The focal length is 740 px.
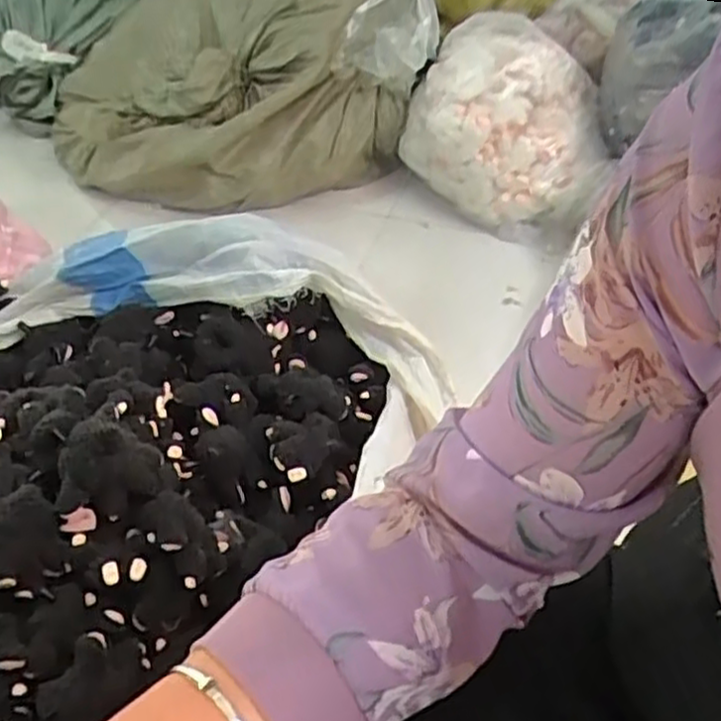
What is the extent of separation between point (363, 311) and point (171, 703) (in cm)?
76.8

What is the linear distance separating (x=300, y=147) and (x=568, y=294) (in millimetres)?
1260

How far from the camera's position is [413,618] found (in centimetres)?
35.5

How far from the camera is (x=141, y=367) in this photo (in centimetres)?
102.8

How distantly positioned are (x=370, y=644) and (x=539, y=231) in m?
1.198

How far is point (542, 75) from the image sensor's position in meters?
1.362

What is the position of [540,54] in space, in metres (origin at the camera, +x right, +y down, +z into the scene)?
(0.335, -0.573, 1.375)

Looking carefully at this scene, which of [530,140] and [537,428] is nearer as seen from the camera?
[537,428]

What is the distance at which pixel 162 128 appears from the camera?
1418mm

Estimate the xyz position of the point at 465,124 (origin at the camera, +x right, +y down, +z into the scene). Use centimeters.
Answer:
(19.5, -43.7, 136.3)

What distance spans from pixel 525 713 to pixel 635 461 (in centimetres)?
18.7

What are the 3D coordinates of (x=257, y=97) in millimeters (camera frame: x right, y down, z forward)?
(-206, -526, 1475)

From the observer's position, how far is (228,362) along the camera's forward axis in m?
1.049

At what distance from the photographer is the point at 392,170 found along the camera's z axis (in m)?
1.593

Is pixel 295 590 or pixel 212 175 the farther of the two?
pixel 212 175

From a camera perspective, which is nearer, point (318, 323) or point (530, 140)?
point (318, 323)

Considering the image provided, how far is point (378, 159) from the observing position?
61.74 inches

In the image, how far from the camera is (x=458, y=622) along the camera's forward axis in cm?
37.7

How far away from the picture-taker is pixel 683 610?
41.2 cm

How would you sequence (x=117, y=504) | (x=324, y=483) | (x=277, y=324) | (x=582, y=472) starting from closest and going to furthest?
(x=582, y=472) → (x=117, y=504) → (x=324, y=483) → (x=277, y=324)

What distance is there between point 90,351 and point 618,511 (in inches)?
34.95

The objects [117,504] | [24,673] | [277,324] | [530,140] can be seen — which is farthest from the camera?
[530,140]

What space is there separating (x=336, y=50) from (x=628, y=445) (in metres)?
1.300
